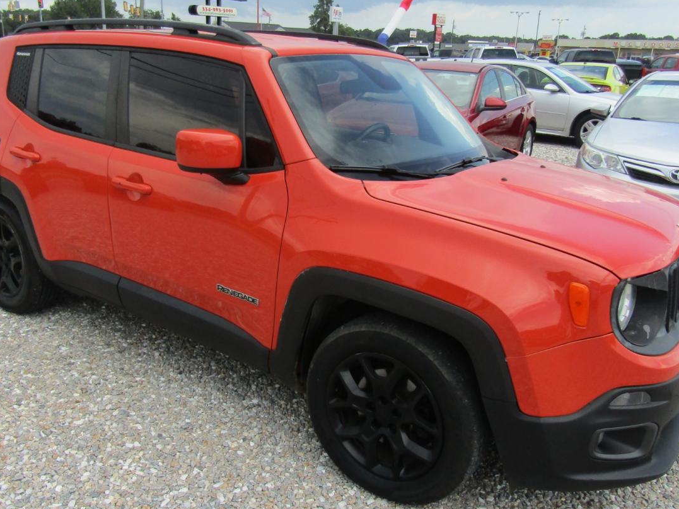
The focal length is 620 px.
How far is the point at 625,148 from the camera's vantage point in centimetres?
617

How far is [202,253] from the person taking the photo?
2814 mm

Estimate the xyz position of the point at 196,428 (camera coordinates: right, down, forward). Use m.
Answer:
(-0.69, 0.84, 2.96)

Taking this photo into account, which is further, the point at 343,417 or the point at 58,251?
the point at 58,251

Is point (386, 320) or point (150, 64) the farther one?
point (150, 64)

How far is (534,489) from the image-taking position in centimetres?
237

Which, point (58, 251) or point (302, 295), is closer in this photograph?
point (302, 295)

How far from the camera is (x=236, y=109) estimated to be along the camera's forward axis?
8.87 feet

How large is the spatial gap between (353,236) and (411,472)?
964 mm

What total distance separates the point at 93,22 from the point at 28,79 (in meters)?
0.60

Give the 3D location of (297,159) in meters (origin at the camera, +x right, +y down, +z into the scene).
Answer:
(-0.17, -0.39, 2.53)

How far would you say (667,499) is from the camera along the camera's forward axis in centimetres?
270

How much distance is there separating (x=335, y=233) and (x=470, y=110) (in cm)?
562

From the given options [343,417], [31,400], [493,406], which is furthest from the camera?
[31,400]

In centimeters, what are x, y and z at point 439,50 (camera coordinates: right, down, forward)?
(522, -1072, 3256)

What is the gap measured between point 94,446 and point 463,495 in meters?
1.65

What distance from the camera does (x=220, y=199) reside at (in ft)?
8.86

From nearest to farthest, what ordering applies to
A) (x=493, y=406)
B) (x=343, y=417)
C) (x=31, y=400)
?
1. (x=493, y=406)
2. (x=343, y=417)
3. (x=31, y=400)

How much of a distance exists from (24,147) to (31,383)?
1.37 meters

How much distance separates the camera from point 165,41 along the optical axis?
2.96m

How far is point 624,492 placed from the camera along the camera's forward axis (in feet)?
8.91

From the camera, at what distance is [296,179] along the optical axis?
252 centimetres

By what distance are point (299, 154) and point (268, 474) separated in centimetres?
138
